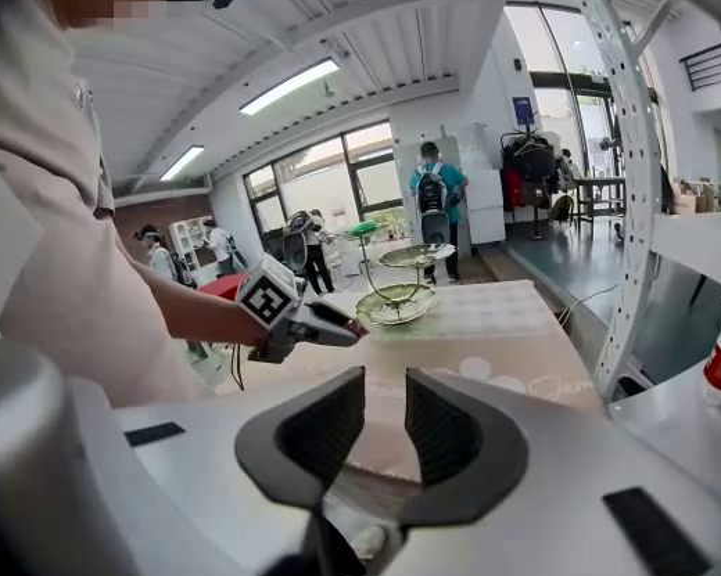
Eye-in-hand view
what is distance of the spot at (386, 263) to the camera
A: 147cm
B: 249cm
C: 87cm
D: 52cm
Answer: D
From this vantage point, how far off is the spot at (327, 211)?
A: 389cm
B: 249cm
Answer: A
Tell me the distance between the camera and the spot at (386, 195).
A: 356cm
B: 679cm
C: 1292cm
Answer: A
